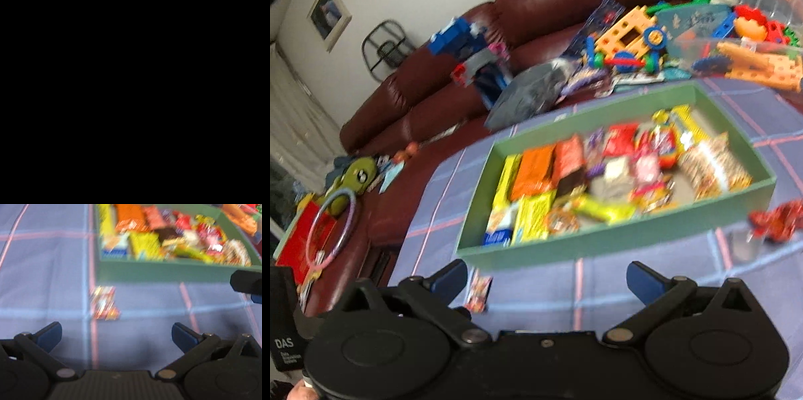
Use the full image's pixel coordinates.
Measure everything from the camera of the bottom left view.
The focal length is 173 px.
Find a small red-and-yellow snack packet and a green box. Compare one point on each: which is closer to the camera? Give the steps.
Small red-and-yellow snack packet: pixel (105, 303), depth ≈ 22.8 cm
Green box: pixel (161, 272), depth ≈ 25.2 cm
Comparison: 22.8 < 25.2
Closer to the camera: small red-and-yellow snack packet
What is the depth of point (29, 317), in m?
0.210
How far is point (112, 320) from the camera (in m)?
0.231
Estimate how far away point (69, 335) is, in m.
0.207
